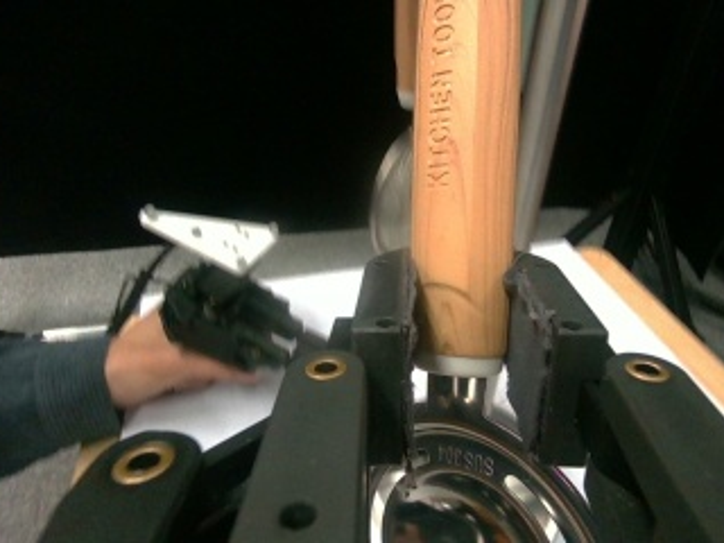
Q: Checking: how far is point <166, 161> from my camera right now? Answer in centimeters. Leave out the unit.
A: 127.2
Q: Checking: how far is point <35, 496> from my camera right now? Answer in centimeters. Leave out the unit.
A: 109.4
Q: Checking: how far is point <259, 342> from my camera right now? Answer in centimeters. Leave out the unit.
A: 36.6
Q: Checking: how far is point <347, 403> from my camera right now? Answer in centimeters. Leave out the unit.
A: 6.4
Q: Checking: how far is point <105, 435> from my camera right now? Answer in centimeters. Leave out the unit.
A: 40.1
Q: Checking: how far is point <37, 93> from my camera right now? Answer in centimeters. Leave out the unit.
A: 112.1
